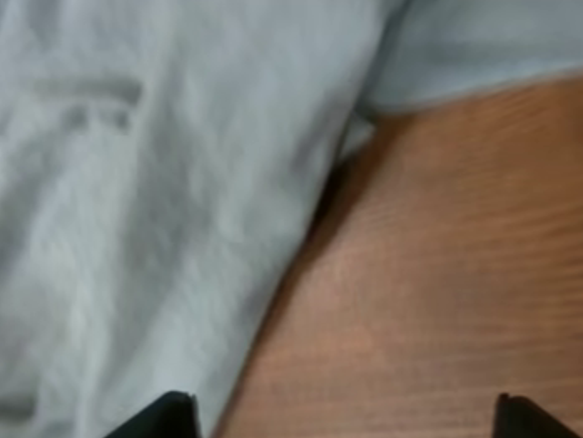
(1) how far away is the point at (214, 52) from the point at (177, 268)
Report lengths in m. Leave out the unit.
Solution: 0.082
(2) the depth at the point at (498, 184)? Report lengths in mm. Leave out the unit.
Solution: 141
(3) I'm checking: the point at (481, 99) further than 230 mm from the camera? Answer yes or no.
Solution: no
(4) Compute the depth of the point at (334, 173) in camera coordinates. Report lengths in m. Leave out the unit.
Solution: 0.169
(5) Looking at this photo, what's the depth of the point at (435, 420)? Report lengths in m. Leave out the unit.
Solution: 0.162
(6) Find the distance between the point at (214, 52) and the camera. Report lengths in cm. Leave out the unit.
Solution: 18.7
